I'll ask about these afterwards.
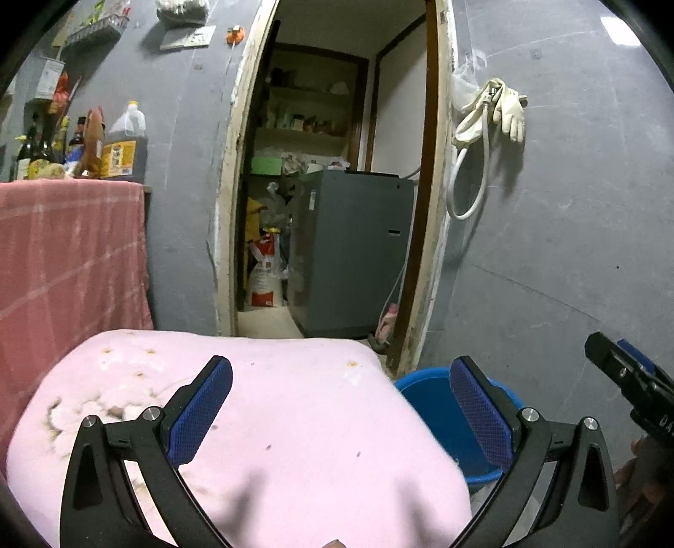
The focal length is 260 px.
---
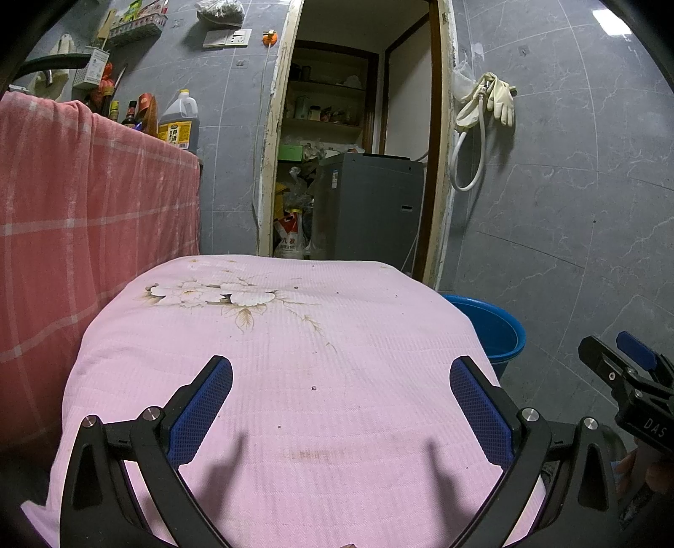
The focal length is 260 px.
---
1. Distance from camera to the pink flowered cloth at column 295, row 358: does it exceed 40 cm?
No.
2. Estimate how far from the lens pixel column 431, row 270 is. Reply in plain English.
The range from the camera to pixel column 431, row 270 is 110.1 cm.
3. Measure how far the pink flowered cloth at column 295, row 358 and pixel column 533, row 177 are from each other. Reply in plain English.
Between the pink flowered cloth at column 295, row 358 and pixel column 533, row 177, the distance is 94.0 cm.
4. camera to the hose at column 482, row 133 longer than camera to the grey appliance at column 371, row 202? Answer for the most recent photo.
No.
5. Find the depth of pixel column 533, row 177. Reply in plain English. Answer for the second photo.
The z-distance from the camera to pixel column 533, row 177 is 64.3 cm.
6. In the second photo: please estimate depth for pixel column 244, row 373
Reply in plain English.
Judging by eye, pixel column 244, row 373 is 16.7 cm from the camera.
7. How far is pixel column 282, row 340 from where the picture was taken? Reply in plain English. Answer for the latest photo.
The depth of pixel column 282, row 340 is 20.6 cm.
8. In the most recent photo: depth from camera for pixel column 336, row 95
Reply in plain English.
The distance from the camera to pixel column 336, row 95 comes out to 181.2 cm.
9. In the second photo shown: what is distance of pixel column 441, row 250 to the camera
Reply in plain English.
The z-distance from the camera to pixel column 441, row 250 is 105.6 cm.
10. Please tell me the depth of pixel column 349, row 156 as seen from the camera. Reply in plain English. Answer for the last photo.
The distance from the camera to pixel column 349, row 156 comes out to 116.5 cm.
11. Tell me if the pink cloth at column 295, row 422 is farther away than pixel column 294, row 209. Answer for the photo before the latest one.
No.
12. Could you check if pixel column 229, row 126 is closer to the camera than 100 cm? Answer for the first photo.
Yes.
